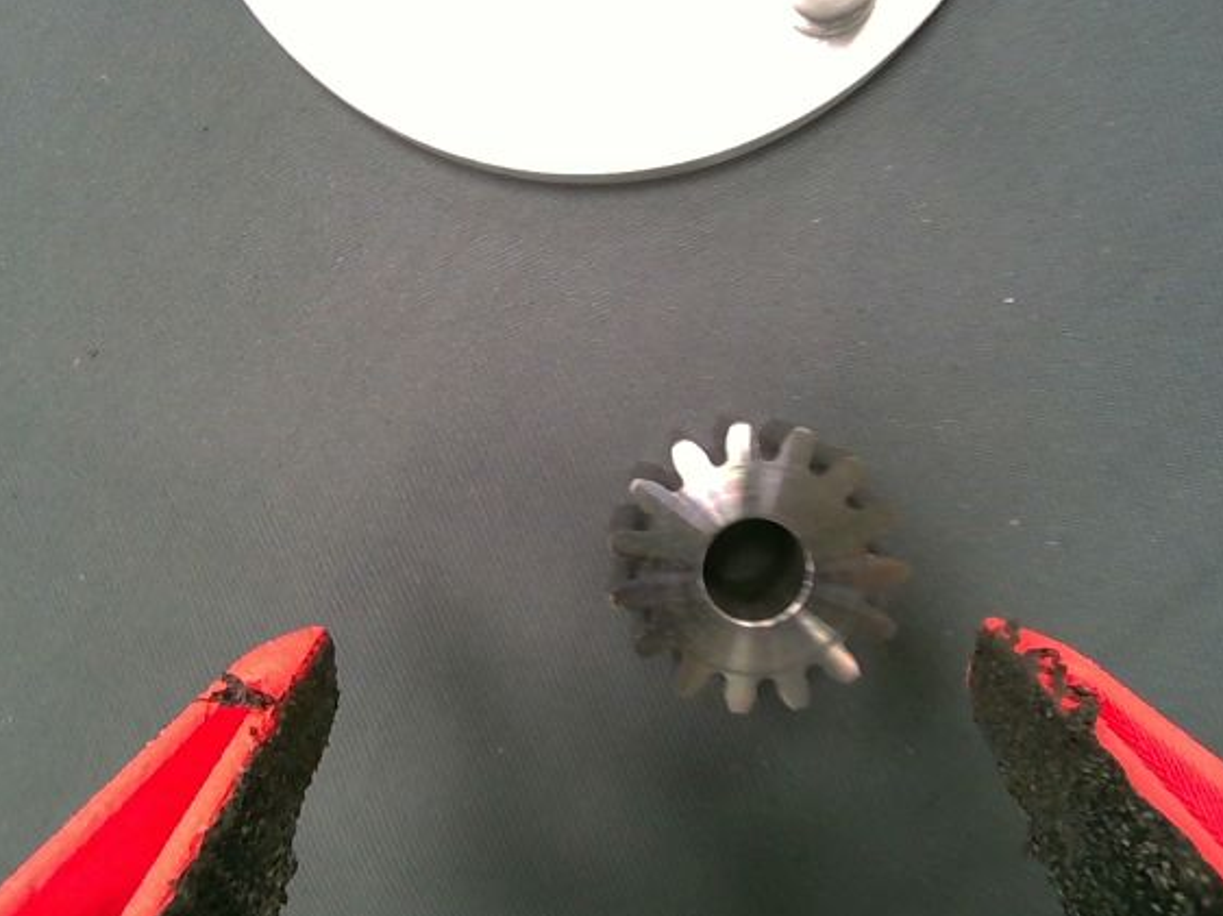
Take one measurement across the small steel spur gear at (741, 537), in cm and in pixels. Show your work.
Actual size ~ 3.7 cm
Edge pixels: (686, 439), (814, 667)
Apparent size = sqrt((814 - 686)**2 + (667 - 439)**2) = 261 px
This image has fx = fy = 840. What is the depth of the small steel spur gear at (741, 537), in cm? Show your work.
Depth = focal length * actual size / apparent size = 840 * 3.7 / 261 = 11.9 cm
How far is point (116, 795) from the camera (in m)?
0.068
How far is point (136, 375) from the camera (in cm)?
15.0
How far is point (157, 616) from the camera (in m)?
0.152
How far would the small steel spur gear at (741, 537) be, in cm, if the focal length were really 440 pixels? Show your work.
Depth = focal length * actual size / apparent size = 440 * 3.7 / 261 = 6.2 cm
